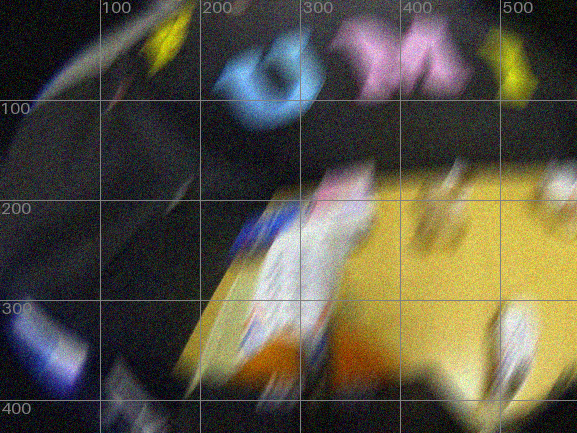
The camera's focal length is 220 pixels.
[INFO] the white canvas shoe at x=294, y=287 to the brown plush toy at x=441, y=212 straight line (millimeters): 425
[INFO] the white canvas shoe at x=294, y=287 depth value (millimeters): 146
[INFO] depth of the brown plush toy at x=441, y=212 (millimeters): 407
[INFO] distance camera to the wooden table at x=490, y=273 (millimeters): 287
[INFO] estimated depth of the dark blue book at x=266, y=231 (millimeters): 659
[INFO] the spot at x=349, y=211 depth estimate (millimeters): 505
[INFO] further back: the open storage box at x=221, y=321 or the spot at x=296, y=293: open storage box at x=221, y=321
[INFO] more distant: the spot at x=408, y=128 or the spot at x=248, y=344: spot at x=408, y=128
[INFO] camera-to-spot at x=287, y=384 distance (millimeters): 61
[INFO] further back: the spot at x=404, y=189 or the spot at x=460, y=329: spot at x=404, y=189
